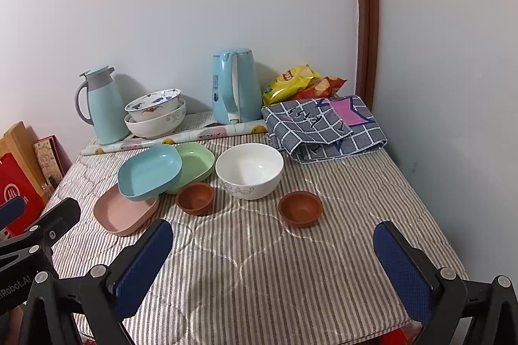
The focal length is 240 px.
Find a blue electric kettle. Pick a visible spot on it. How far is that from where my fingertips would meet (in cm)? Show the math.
Where the fingertips would meet: at (275, 218), depth ~ 12.9 cm
Blue electric kettle: at (237, 96), depth ~ 59.1 cm
Forward = object depth - fingertip depth = 59.1 - 12.9 = 46.2 cm
Right of the fingertips ~ -9.3 cm
Down from the fingertips ~ -18.5 cm
Total distance = sqrt(forward**2 + right**2 + down**2) = sqrt(46.2**2 + (-9.3)**2 + (-18.5)**2) = 50.6 cm
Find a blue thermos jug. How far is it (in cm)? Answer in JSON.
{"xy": [105, 104], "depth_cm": 56.4}
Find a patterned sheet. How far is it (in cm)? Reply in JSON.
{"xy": [246, 286], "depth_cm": 28.9}
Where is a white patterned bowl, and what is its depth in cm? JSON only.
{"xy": [248, 170], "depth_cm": 45.9}
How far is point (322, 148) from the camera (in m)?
0.52
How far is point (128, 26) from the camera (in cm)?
55.8
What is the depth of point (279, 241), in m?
0.35
